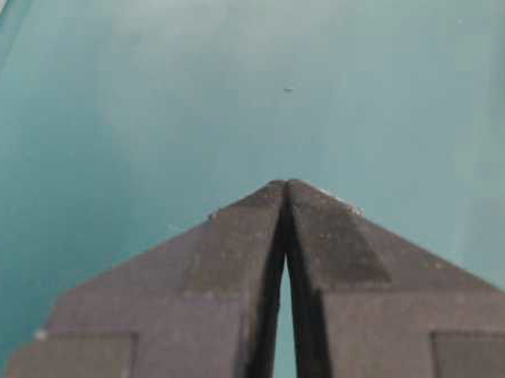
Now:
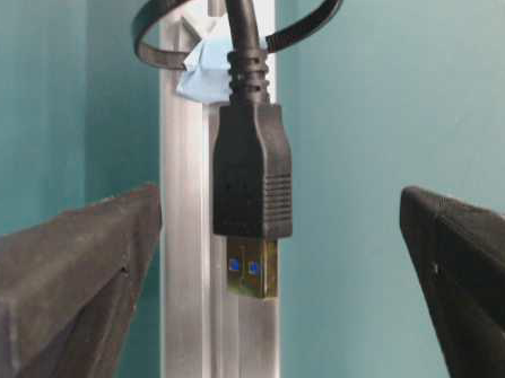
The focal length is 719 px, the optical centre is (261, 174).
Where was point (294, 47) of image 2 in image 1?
out of view
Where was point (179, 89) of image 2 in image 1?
out of view
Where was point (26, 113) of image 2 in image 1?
out of view
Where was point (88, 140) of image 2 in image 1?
out of view
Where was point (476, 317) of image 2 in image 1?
on the gripper
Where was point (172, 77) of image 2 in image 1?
out of view
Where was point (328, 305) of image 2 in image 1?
out of view
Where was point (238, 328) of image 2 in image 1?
out of view
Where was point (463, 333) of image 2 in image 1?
on the gripper
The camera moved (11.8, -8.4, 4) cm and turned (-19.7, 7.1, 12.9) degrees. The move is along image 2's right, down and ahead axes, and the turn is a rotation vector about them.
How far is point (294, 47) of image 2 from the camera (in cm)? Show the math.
Match in image 1: out of view, so can't triangulate
Estimated depth ~ 21.7 cm
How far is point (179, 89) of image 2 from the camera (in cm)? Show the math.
Match in image 1: out of view, so can't triangulate
Estimated depth ~ 17.9 cm
